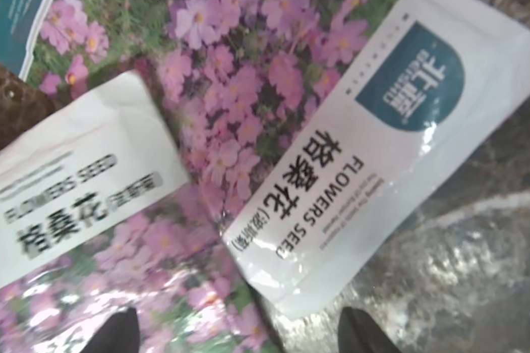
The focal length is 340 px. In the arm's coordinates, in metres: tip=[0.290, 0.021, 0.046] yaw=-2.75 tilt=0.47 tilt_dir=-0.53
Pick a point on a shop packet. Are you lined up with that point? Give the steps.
Shop packet: at (340, 74)
Spot straight below the gripper: (260, 275)
Gap right in the picture ≈ 0.026 m
Gap up in the picture ≈ 0.068 m
Picture right, in the arm's axes = (cos(yaw), sin(yaw)) = (cos(-2.75), sin(-2.75)) = (-0.924, -0.382)
Picture up, in the arm's axes = (-sin(yaw), cos(yaw)) = (0.382, -0.924)
Move = gap right × picture right + gap up × picture up = 0.026 × (-0.924, -0.382) + 0.068 × (0.382, -0.924) = (0.002, -0.073) m
Goal = tip + move = (0.290, 0.021) + (0.002, -0.073) = (0.292, -0.052) m
Length of the move = √(0.002² + (-0.073)²) = 0.073 m
Lined up (within 0.02 m)? 0.073 ≥ 0.02, so no
